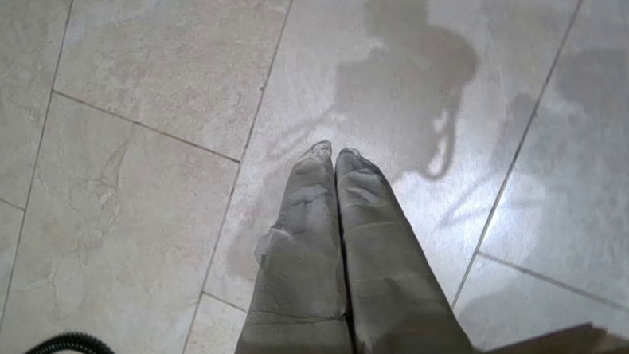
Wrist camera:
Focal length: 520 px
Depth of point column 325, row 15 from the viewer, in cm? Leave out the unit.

74.1

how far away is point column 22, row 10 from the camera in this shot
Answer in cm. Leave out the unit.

87.8

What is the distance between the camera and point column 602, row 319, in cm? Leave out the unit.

66.3

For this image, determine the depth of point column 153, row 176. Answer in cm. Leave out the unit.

83.1

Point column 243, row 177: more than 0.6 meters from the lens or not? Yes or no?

yes

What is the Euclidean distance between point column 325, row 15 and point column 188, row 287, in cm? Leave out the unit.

46.7

